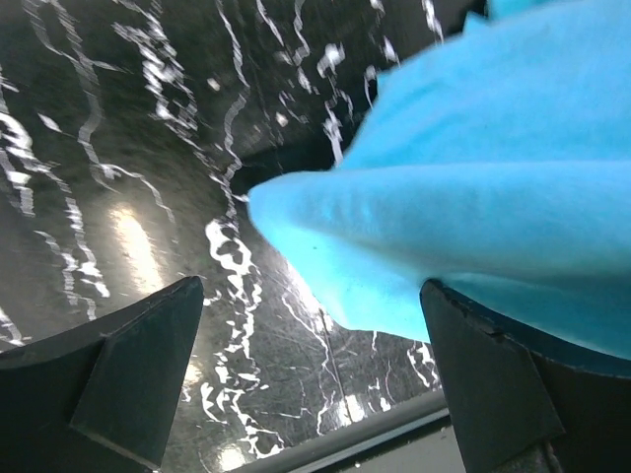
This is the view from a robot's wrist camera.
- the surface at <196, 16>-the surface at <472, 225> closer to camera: surface at <472, 225>
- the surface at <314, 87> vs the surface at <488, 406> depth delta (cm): 16.5
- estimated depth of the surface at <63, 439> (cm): 6.9
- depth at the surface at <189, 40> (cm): 24.0
